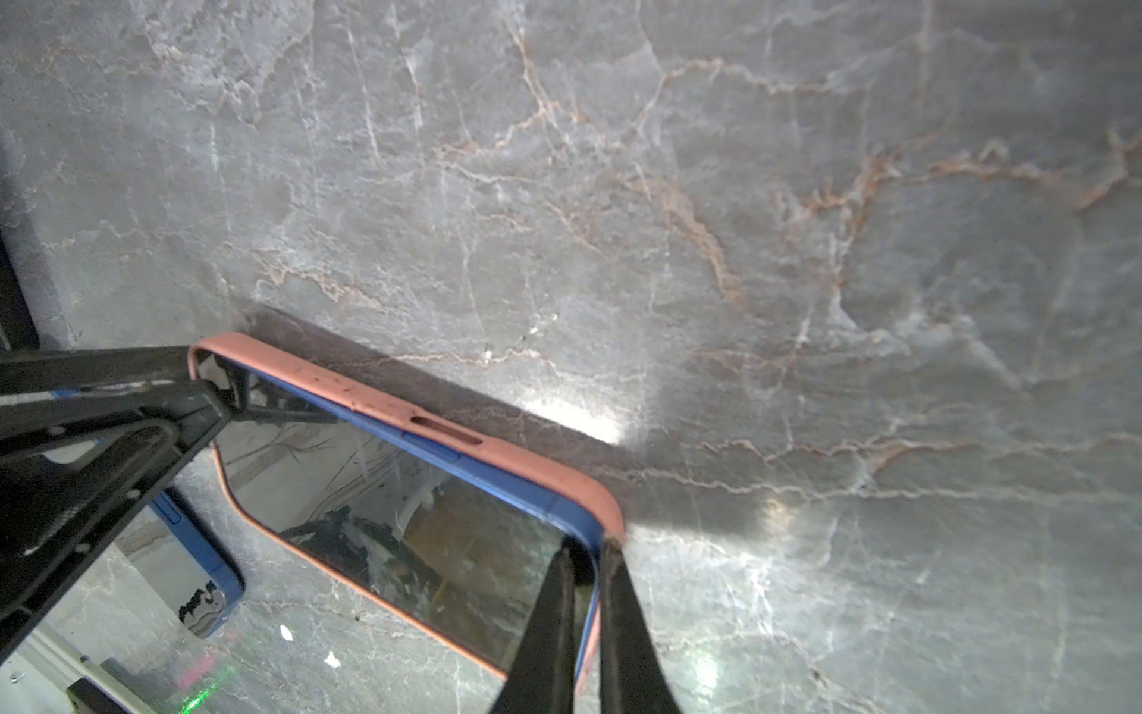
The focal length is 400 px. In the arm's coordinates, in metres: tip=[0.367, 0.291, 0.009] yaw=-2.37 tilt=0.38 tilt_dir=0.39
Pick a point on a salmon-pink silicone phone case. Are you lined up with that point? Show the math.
Salmon-pink silicone phone case: at (232, 345)
Going straight down, the gripper lands at: (602, 522)
Offset right in the picture ~ -0.119 m
Offset up in the picture ~ 0.037 m
Picture right, in the arm's axes = (cos(yaw), sin(yaw)) = (cos(-2.37), sin(-2.37)) = (-0.717, -0.697)
Picture up, in the arm's axes = (-sin(yaw), cos(yaw)) = (0.697, -0.717)
Move = offset right * picture right + offset up * picture up = -0.119 * (-0.717, -0.697) + 0.037 * (0.697, -0.717) = (0.111, 0.056) m
Goal = tip + move = (0.367, 0.291) + (0.111, 0.056) = (0.478, 0.347) m
Length of the move = sqrt(0.111**2 + 0.056**2) = 0.124 m
Lined up (within 0.02 m)? 0.124 >= 0.02, so no
